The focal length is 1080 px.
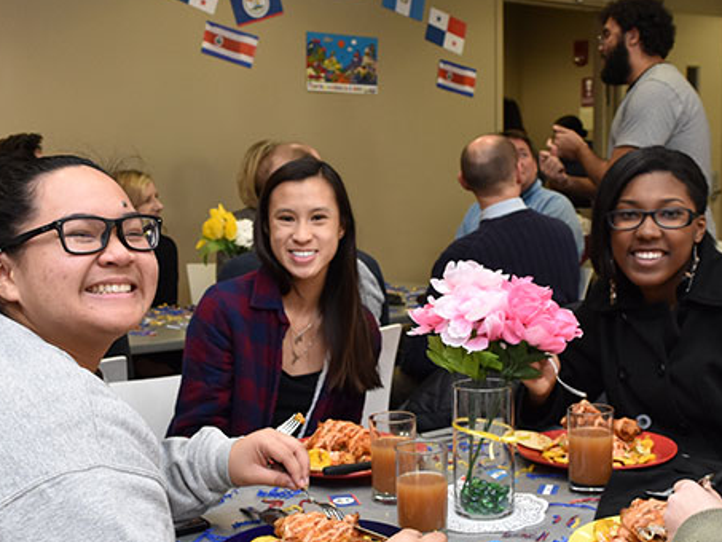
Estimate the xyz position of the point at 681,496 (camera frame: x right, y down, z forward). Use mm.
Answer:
(432, 304, 1427)

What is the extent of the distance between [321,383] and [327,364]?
0.05 meters

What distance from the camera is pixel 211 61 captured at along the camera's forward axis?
18.0ft

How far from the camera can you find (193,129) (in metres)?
5.44

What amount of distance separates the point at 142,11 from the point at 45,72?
57cm

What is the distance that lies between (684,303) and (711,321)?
68mm

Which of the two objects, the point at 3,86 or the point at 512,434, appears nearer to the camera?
the point at 512,434

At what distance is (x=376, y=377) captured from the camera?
8.49 feet

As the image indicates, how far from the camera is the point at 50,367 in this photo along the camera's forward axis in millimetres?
1273

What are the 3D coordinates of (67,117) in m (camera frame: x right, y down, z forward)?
(-1.36, -0.71, 5.05)

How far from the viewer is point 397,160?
623 cm

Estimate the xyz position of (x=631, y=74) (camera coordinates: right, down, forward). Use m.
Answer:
(1.27, -0.92, 5.07)

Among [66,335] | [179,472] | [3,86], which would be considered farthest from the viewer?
[3,86]

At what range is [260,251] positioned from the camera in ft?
8.56

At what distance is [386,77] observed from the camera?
20.1ft

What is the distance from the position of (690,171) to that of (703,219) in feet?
0.36

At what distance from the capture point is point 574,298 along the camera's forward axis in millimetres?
3971

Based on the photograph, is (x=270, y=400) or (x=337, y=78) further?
(x=337, y=78)

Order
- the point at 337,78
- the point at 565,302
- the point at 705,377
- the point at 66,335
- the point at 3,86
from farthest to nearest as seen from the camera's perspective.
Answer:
1. the point at 337,78
2. the point at 3,86
3. the point at 565,302
4. the point at 705,377
5. the point at 66,335

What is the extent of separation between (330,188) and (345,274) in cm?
21

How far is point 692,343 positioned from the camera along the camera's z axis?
2.27m

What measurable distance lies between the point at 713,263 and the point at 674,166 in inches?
9.0

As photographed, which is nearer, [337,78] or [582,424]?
[582,424]
